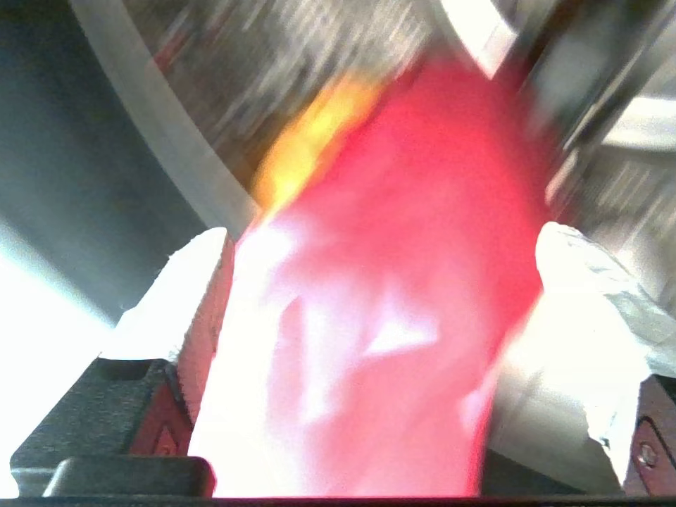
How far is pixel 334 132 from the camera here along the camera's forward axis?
0.351 m

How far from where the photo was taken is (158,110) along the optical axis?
0.807ft

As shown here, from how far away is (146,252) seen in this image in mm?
248

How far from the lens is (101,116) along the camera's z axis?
22.0 centimetres

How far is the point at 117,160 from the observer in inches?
8.98

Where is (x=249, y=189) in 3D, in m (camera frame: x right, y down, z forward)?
(-0.059, -0.044, 0.306)

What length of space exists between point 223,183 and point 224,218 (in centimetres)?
2.2

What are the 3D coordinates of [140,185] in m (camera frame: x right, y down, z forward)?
(-0.102, -0.035, 0.237)

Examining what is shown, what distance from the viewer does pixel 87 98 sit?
214 mm

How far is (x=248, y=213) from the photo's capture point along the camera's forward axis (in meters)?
0.281

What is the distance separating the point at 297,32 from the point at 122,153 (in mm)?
219

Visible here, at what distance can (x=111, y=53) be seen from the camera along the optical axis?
222 millimetres

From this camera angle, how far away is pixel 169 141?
25.0 cm

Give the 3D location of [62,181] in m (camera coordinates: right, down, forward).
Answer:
(-0.131, -0.034, 0.218)
